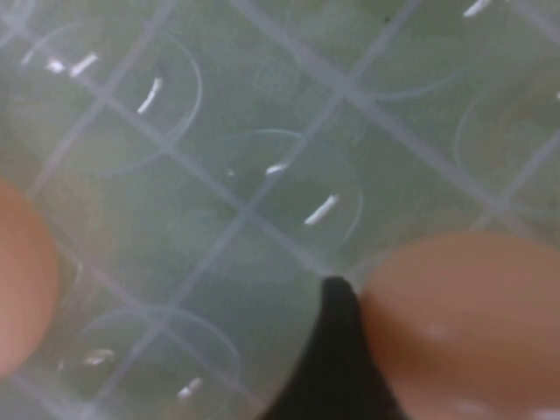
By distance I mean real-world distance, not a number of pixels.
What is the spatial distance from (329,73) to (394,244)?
0.155 ft

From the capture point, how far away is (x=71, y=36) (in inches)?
5.57

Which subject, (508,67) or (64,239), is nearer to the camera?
(508,67)

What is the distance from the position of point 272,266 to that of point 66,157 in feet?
0.21

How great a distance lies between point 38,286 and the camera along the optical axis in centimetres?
12.7

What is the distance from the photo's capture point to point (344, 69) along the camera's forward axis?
0.13 metres

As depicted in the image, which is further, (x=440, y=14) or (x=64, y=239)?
(x=64, y=239)

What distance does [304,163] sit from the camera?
0.452 ft

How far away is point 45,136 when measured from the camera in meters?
0.15

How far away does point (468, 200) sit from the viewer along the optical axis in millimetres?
134

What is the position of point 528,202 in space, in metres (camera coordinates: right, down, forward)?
(0.063, -0.003, 0.132)

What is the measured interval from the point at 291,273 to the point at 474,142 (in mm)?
57

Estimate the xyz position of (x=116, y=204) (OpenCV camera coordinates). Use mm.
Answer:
(-43, -3, 146)

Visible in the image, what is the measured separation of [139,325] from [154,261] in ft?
0.06

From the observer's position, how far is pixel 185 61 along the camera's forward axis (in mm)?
138

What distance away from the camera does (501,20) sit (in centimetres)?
12.6

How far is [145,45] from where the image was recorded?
13.9 cm

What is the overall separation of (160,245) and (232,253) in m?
0.02

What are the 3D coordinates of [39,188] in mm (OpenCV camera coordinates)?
(-65, -8, 148)

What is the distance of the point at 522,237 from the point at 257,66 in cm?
8.0
